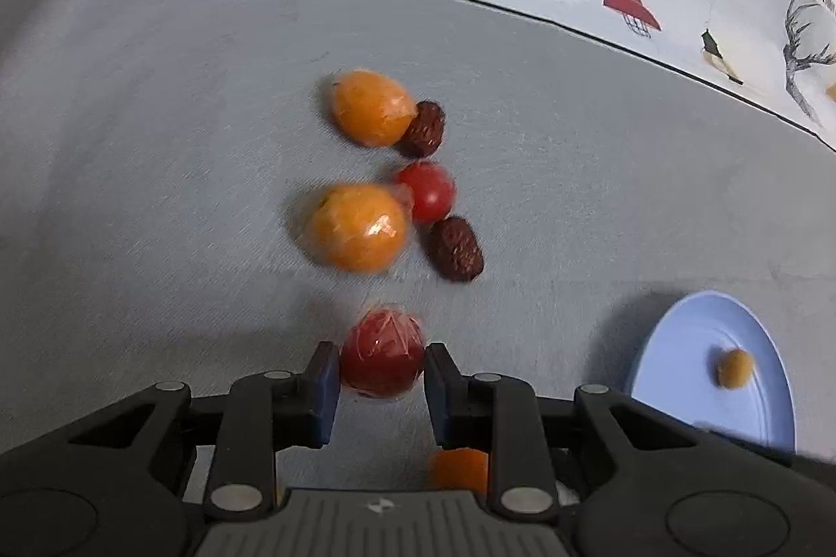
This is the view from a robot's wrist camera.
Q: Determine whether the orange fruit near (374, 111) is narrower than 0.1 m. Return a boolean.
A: True
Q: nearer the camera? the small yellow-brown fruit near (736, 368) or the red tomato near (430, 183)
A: red tomato
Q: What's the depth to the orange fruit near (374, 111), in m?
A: 0.228
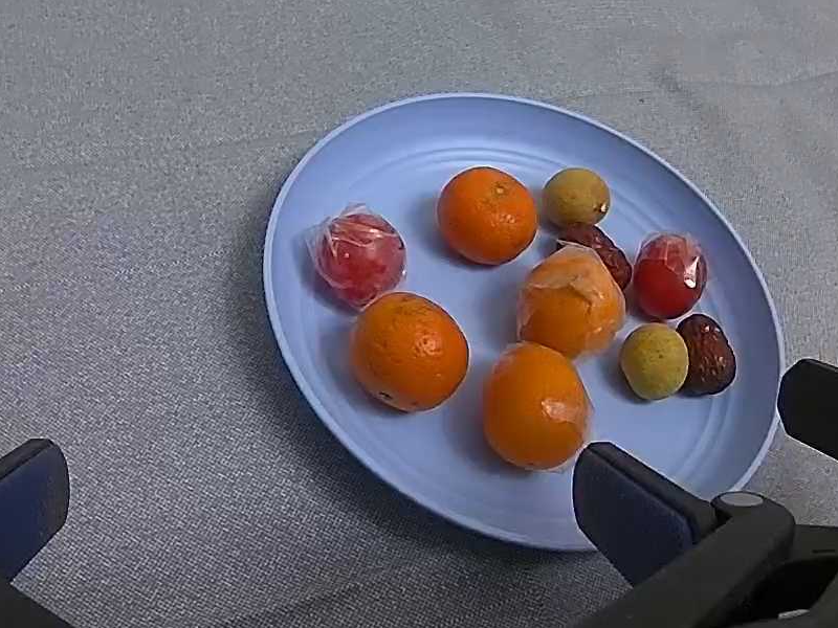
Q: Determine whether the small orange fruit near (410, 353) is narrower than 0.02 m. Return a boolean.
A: False
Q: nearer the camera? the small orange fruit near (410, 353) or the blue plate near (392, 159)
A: small orange fruit
